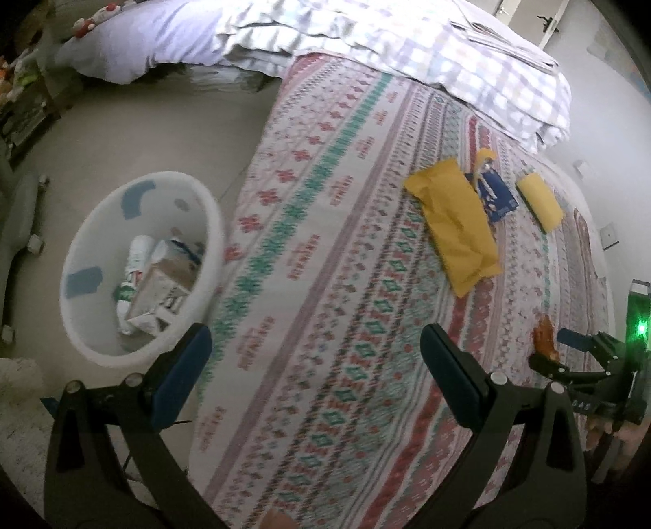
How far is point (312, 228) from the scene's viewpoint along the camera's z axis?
0.624 ft

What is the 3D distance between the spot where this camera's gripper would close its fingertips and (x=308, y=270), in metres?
0.05

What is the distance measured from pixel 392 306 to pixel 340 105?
0.24m

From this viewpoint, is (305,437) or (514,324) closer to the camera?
(305,437)

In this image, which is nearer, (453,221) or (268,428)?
(268,428)

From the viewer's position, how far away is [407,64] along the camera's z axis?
0.27m

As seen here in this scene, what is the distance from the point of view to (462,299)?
18.7cm

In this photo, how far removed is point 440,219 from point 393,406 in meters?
0.16

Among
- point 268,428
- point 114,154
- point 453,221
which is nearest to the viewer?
point 268,428

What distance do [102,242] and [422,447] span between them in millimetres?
355

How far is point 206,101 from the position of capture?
68.8 cm

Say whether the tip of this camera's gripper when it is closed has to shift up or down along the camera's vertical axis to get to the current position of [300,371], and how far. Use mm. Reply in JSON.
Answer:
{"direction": "down", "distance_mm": 39}

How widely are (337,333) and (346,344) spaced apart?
0.033 ft

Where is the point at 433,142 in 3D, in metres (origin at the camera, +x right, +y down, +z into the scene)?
(0.147, -0.143, 0.266)

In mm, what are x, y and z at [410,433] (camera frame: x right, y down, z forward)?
(68, 128, 138)

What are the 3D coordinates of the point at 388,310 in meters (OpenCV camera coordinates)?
(0.053, 0.039, 0.174)

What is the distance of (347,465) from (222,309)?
0.454 ft

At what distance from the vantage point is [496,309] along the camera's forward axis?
0.19 m

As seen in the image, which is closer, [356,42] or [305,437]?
[305,437]

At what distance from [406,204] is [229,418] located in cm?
22.2

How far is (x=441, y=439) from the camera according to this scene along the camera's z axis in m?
0.14

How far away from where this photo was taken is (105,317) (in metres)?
0.20

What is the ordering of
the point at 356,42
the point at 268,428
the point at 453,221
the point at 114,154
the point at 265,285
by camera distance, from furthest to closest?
the point at 114,154 → the point at 356,42 → the point at 453,221 → the point at 265,285 → the point at 268,428

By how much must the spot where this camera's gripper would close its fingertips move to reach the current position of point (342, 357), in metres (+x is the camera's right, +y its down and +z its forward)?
(0.018, 0.032, 0.025)

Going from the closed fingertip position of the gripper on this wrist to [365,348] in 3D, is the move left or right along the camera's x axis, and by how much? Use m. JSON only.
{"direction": "right", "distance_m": 0.034}

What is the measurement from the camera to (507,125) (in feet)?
0.92

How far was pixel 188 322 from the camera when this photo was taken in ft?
0.46
